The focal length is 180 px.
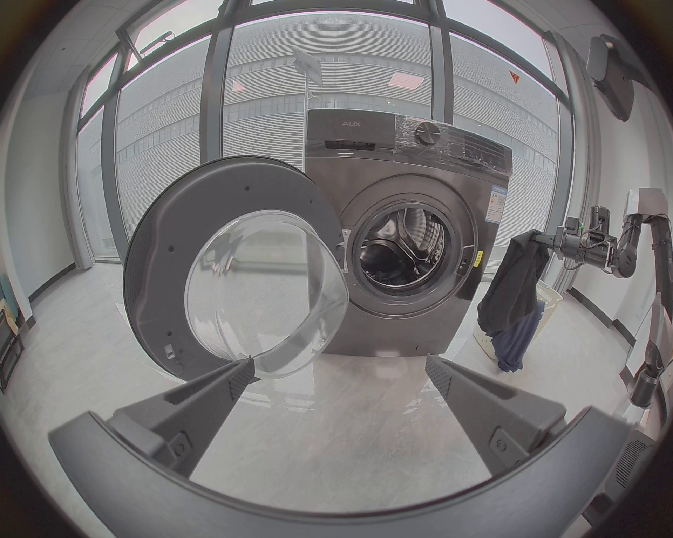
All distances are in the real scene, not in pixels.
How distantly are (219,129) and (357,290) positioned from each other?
1.372 meters

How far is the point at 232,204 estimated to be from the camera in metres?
0.220

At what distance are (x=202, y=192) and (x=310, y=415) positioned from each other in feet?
2.155

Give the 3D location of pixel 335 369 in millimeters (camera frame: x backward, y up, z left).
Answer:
(-661, -398, 2)

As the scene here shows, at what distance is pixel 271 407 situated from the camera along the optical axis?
1.652ft

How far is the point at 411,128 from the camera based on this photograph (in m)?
0.346

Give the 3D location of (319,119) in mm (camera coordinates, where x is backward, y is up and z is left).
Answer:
(-353, 352, 39)

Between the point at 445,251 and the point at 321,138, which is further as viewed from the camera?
the point at 445,251

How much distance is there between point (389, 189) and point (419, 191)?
80mm

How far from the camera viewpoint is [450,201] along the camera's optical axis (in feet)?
1.405

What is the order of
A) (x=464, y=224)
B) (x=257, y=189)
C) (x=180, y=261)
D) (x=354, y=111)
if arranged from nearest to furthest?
1. (x=180, y=261)
2. (x=257, y=189)
3. (x=354, y=111)
4. (x=464, y=224)

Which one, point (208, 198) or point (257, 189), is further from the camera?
point (257, 189)

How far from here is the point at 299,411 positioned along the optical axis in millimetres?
501

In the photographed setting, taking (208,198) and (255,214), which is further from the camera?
(255,214)

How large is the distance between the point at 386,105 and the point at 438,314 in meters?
1.186

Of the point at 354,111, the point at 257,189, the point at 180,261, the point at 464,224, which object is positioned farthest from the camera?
the point at 464,224

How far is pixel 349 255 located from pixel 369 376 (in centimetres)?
48.0

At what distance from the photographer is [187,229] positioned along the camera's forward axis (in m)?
0.183

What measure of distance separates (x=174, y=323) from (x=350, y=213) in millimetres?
436

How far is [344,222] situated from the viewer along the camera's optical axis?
0.477m

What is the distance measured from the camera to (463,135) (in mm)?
339

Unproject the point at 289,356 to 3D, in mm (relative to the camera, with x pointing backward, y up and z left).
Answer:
(-342, -179, 96)

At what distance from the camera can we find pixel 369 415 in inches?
19.62
